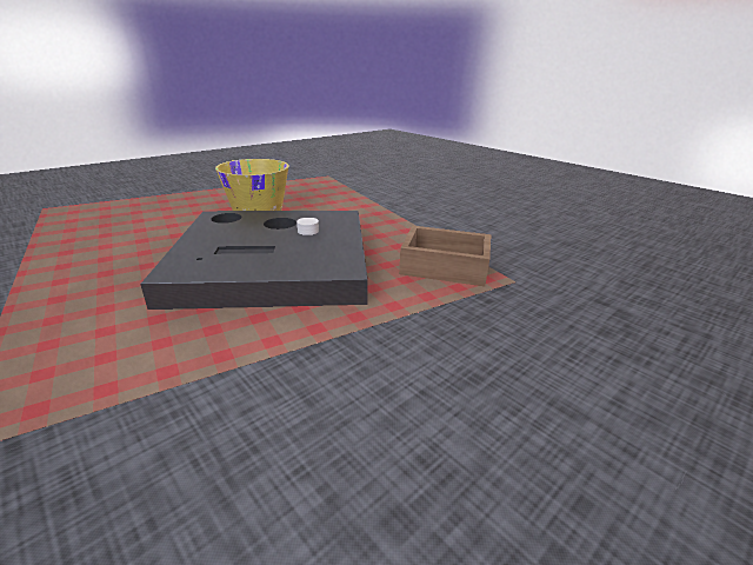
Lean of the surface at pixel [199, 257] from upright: 90 degrees
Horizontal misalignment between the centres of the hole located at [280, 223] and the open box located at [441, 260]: 0.189 m
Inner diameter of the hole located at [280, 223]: 0.037 m
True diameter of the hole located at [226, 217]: 0.034 m
